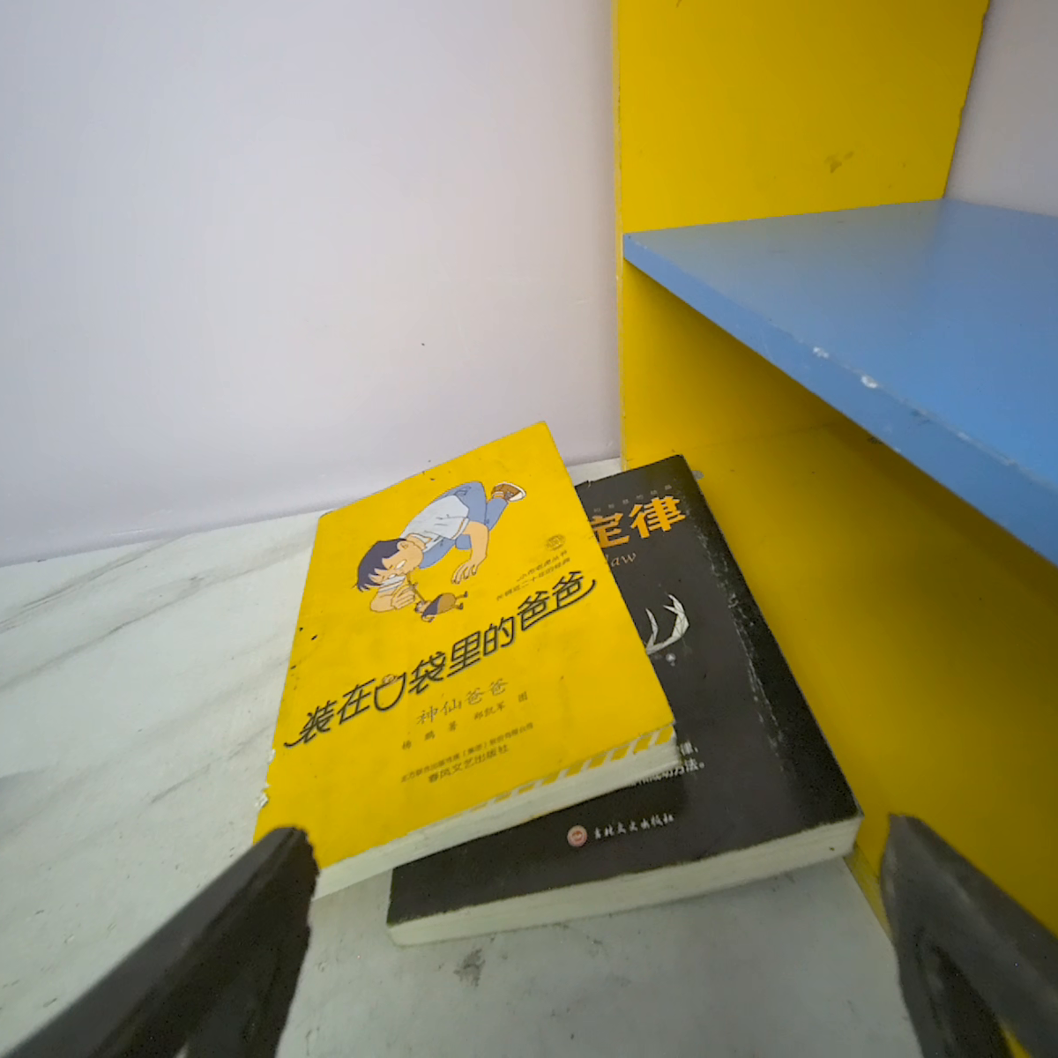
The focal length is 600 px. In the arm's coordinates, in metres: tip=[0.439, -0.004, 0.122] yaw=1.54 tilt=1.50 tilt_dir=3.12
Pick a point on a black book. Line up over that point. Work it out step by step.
Black book: at (721, 733)
Where the gripper would land: below the picture
Error right in the picture: about 0.043 m
Error up in the picture: about 0.086 m
Picture right, in the arm's axes = (cos(yaw), sin(yaw)) = (cos(1.54), sin(1.54)) = (0.031, 1.000)
Picture up, in the arm's axes = (-sin(yaw), cos(yaw)) = (-1.000, 0.031)
Move = error right * picture right + error up * picture up = 0.043 * (0.031, 1.000) + 0.086 * (-1.000, 0.031) = (-0.085, 0.046) m
New position = tip + move = (0.439, -0.004) + (-0.085, 0.046) = (0.354, 0.042) m
Distance to move = sqrt((-0.085)^2 + 0.046^2) = 0.097 m
Lined up to begin with (within 0.02 m)? 0.097 >= 0.02, so no
